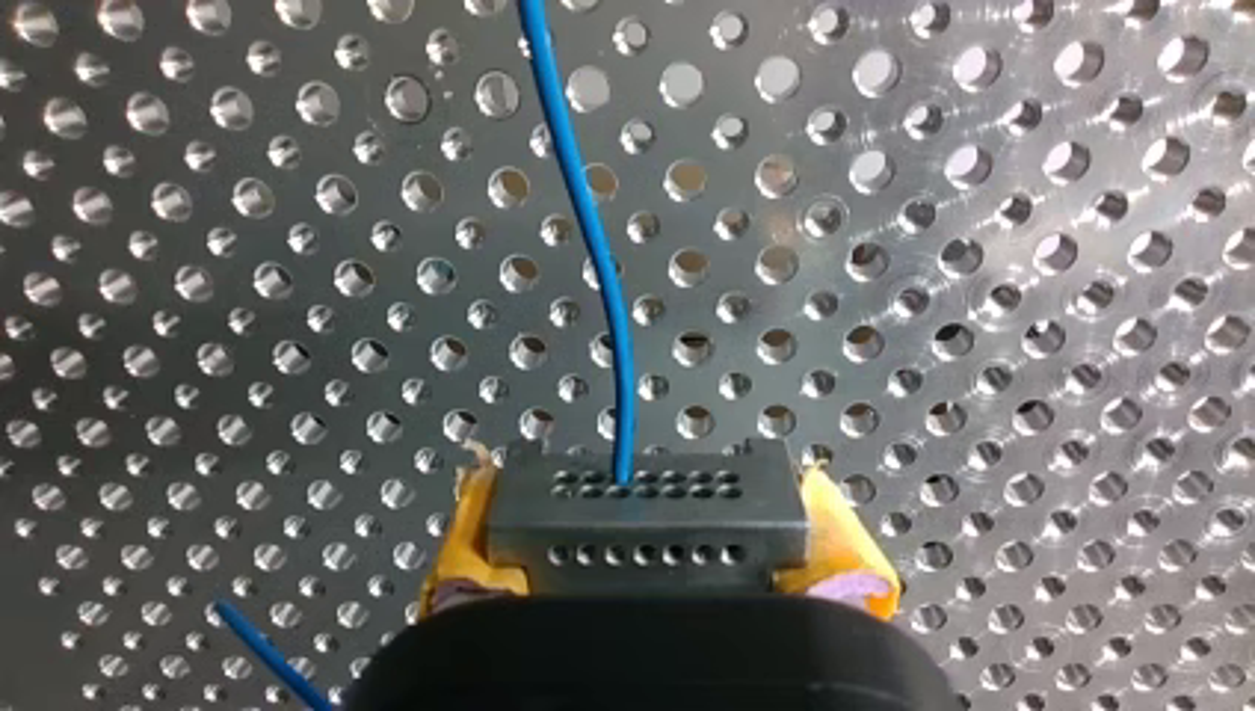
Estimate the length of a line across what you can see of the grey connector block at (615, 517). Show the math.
Physical span ≈ 4.2 cm
Edge pixels: (489, 519), (803, 515)
Span in pixels = √((803 − 489)² + (519 − 515)²) = 314 px
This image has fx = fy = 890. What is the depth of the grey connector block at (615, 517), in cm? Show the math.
Depth = focal length × physical span / span in pixels = 890 × 4.2 / 314 = 11.9 cm
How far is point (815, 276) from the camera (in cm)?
20.4
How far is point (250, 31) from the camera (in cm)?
19.2
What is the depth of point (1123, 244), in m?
0.196
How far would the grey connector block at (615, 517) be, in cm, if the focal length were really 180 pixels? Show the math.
Depth = focal length × physical span / span in pixels = 180 × 4.2 / 314 = 2.4 cm
